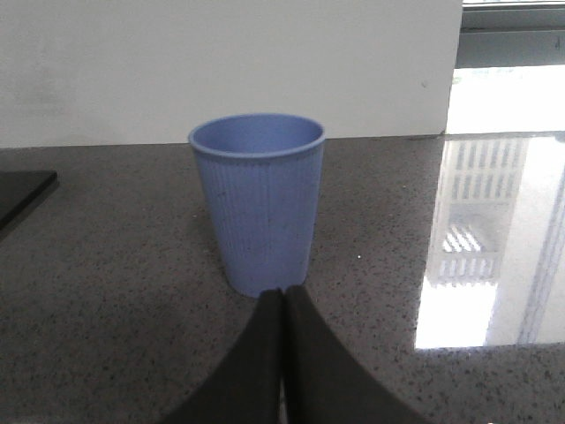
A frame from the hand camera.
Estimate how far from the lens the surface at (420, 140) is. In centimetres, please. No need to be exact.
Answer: roughly 54 centimetres
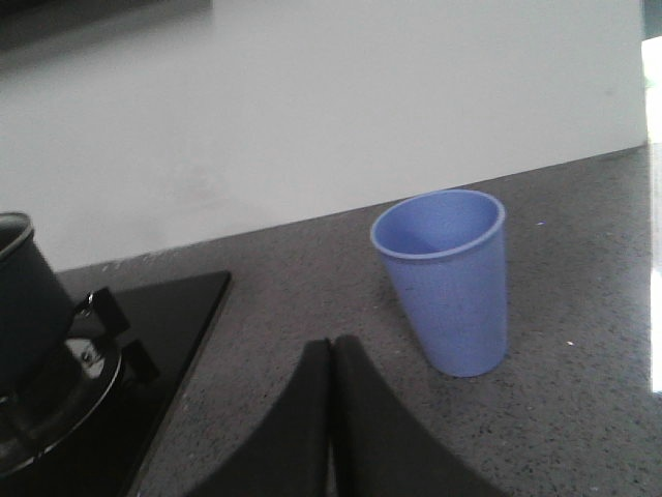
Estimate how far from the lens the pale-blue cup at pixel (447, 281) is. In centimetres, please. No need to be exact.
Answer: roughly 29 centimetres
